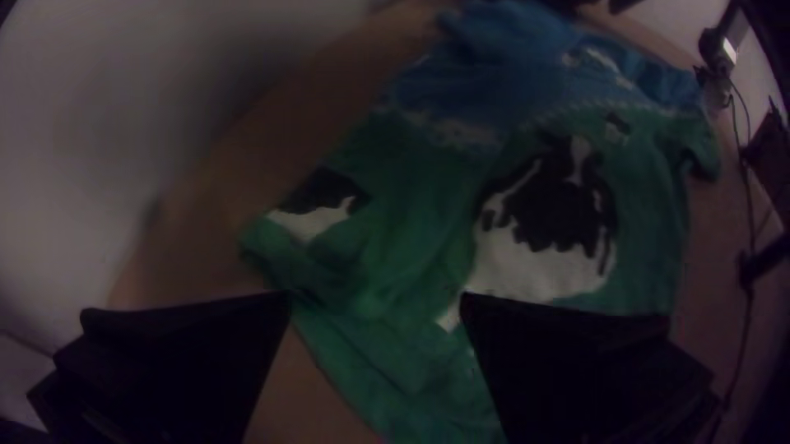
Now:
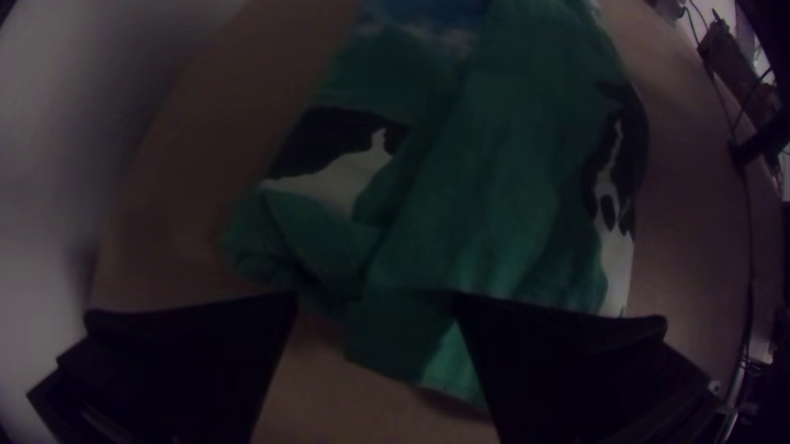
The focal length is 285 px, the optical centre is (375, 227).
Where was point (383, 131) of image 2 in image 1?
[352, 198]
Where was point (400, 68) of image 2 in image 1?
[389, 149]
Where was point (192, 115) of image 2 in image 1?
[251, 142]
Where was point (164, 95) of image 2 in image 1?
[237, 116]
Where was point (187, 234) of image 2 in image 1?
[221, 227]
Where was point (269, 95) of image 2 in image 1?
[304, 146]
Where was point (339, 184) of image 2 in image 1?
[309, 226]
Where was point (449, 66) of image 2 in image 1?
[428, 152]
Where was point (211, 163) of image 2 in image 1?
[252, 184]
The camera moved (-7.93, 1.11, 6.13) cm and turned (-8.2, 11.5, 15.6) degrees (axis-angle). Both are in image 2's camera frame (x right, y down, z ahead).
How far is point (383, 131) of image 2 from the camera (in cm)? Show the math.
Match in image 1: (352, 198)
Lens distortion: small
Without the rotation = (352, 198) rotated by (8.2, -11.5, -15.6) degrees = (279, 170)
Disparity in x = 279 - 383 = -104 px
Pixels from centre = 279 - 375 = -96 px
Depth = (focal length * move right - pixels from centre * move ahead) / disparity = (285 * (-7.93) - (-96) * 6.13) / (-104) = (-2260.05 - (-588.48)) / (-104) = -1671.57 / (-104) = 16.1 cm
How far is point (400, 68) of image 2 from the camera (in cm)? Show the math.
Match in image 1: (389, 149)
Lens distortion: too large to triangulate
Depth by eye ≈ 17.9 cm
